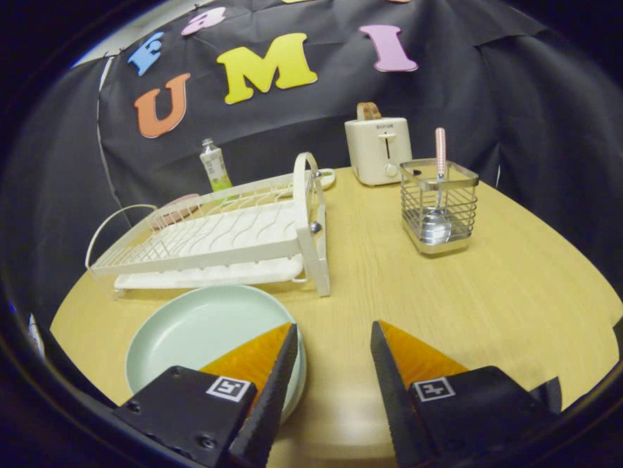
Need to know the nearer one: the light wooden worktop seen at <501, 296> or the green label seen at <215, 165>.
The light wooden worktop.
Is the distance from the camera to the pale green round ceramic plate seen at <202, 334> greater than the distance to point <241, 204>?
No.
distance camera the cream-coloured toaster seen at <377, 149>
Around 43 cm.
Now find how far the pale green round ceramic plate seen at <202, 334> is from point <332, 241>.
Around 23 cm.
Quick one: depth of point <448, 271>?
Around 22 cm.
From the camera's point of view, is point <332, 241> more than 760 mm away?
No.
